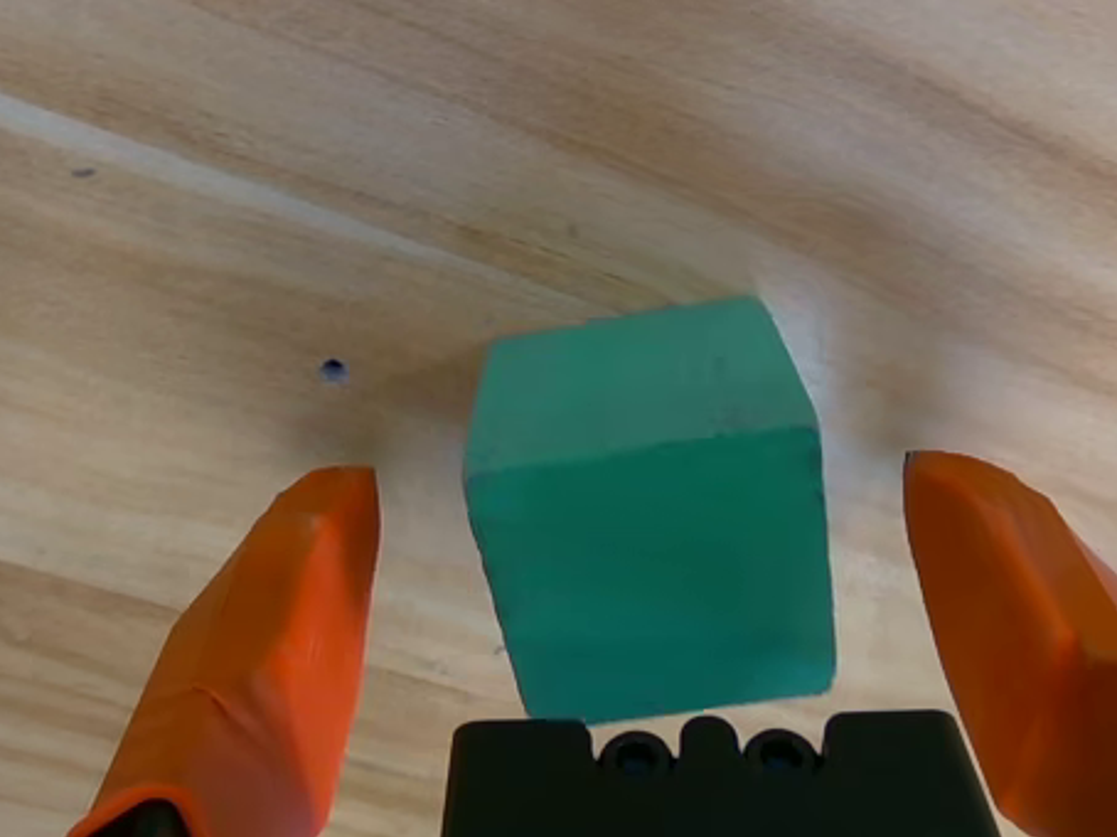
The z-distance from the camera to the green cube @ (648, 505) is 11.1 cm.
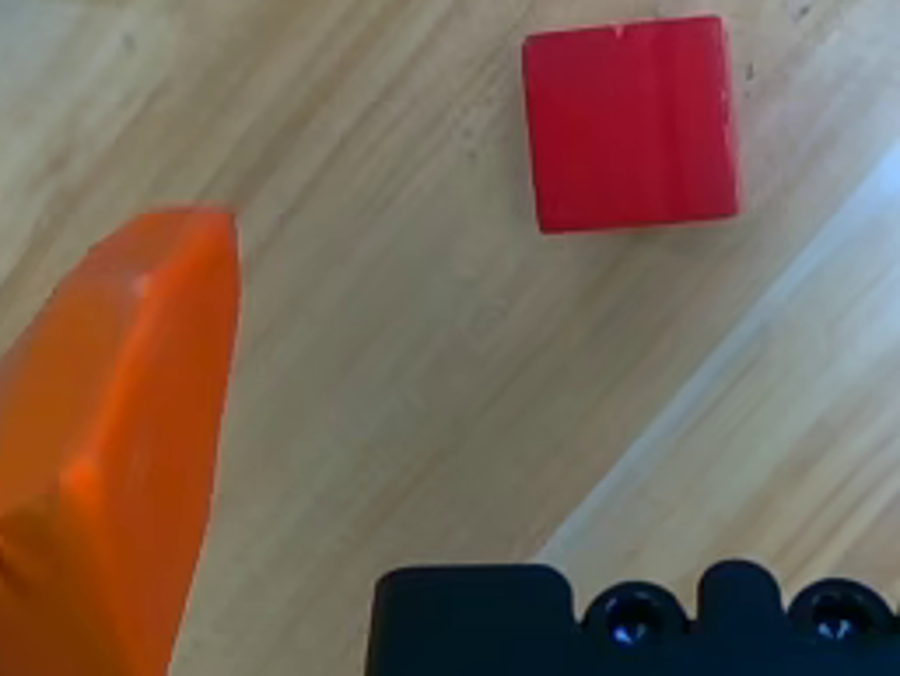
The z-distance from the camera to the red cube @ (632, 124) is 27.1 cm.
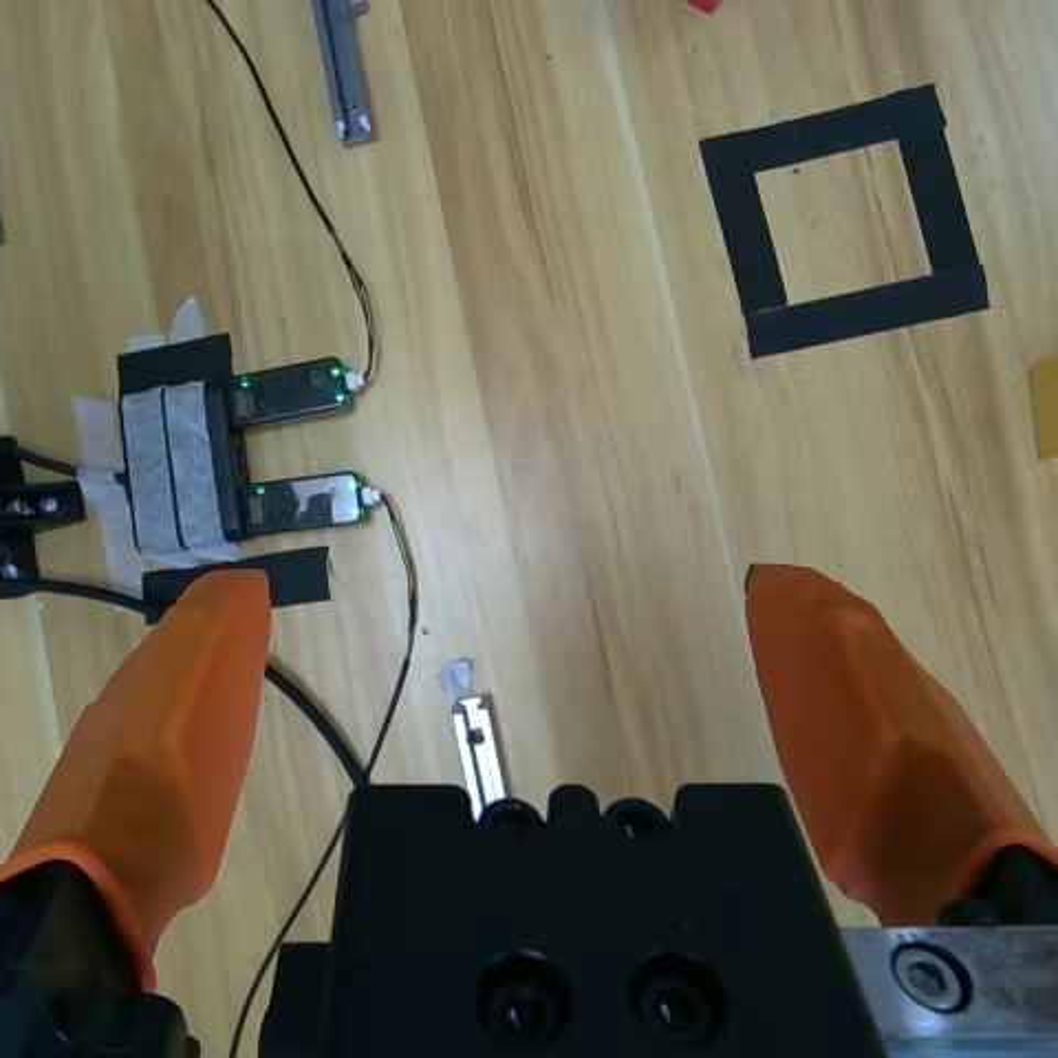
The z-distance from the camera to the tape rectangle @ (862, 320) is 37.2 cm.
